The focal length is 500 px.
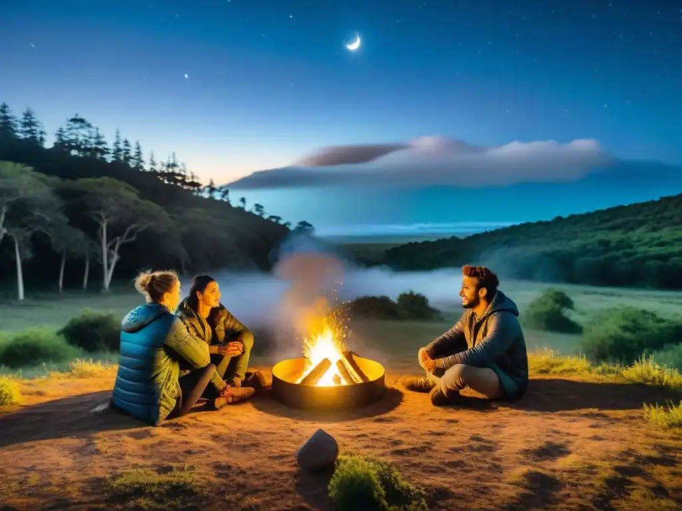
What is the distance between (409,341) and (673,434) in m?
6.96

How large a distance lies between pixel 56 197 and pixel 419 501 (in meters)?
14.0

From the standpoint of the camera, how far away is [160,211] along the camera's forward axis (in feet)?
53.8

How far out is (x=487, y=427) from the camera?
4.95 meters

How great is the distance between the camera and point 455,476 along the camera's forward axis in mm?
3787

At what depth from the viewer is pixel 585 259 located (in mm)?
15438

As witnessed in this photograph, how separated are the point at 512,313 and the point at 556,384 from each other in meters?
1.67

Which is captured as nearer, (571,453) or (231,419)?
(571,453)

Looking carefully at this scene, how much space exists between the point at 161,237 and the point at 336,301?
606 cm

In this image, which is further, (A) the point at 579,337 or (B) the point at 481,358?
(A) the point at 579,337

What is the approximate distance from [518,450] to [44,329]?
34.7 feet

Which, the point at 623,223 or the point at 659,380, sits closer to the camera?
the point at 659,380

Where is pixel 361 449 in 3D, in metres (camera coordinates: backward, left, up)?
(-4.37, -0.18, -1.71)

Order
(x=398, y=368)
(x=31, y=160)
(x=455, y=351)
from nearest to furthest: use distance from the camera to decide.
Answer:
1. (x=455, y=351)
2. (x=398, y=368)
3. (x=31, y=160)

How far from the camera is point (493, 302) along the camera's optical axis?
5.89 m

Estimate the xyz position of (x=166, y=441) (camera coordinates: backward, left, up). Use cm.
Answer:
(-452, 159, -169)

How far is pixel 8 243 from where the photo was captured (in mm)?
12859

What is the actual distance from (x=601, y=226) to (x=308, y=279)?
9.71 m

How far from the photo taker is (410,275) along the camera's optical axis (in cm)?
1775

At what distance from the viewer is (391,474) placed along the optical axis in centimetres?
356

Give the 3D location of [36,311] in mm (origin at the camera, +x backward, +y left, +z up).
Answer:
(-12445, 7614, -1393)

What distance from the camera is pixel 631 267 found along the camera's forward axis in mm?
14430

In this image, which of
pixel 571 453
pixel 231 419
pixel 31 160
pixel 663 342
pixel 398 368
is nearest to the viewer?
pixel 571 453
